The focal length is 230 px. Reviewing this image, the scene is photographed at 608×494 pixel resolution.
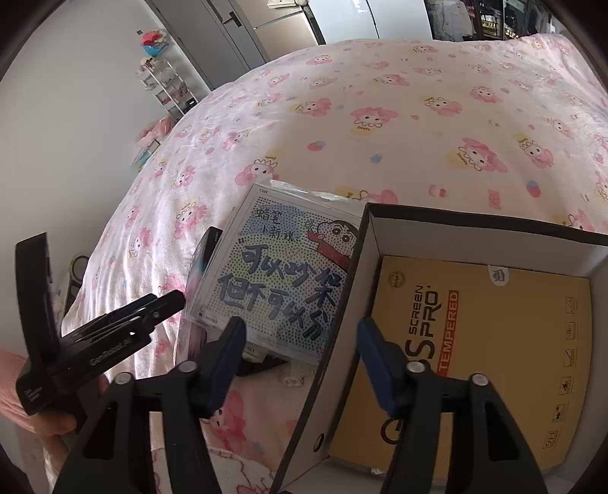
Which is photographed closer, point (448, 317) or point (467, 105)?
point (448, 317)

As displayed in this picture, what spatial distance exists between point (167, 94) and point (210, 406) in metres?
2.576

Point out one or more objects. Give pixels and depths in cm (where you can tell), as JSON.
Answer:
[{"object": "cartoon pack", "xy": [281, 281], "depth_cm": 25.0}, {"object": "yellow screen-protector box", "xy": [494, 342]}, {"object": "shelf rack", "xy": [167, 84], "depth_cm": 150.0}]

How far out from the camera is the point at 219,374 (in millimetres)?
76

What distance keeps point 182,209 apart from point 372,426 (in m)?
0.483

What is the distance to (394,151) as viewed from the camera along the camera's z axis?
30.8 centimetres

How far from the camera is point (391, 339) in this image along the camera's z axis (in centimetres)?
19.1

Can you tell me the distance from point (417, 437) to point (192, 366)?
3.09 inches

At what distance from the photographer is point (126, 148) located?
149.1cm

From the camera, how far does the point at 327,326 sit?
22.8cm

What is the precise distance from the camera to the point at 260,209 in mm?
286

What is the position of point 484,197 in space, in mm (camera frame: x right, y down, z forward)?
(237, -78, 223)

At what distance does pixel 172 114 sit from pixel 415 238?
245.4cm

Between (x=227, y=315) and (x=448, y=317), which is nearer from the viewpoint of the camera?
(x=448, y=317)

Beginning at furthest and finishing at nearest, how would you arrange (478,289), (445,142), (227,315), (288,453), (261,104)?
(261,104), (445,142), (227,315), (478,289), (288,453)

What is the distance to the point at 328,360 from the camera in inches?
5.61

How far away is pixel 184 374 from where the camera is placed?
6.8 cm

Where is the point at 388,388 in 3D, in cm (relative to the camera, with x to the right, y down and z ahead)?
(3.2, 4.8, 7.1)
